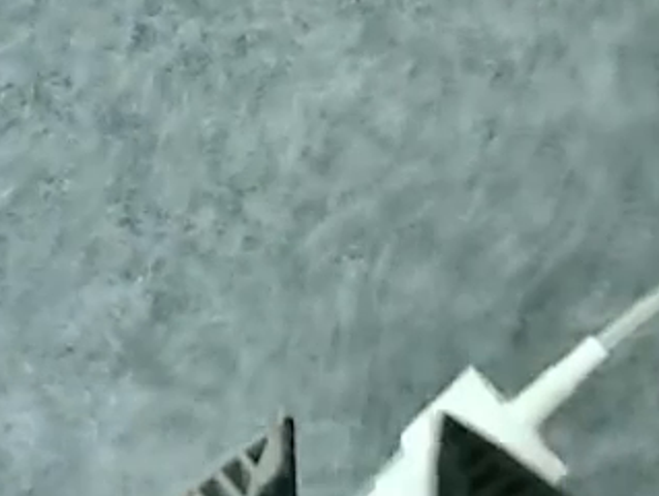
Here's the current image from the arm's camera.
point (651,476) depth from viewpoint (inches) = 5.8
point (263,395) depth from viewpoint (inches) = 5.8
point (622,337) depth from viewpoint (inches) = 5.7
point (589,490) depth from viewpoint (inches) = 5.8
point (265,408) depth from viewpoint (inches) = 5.8
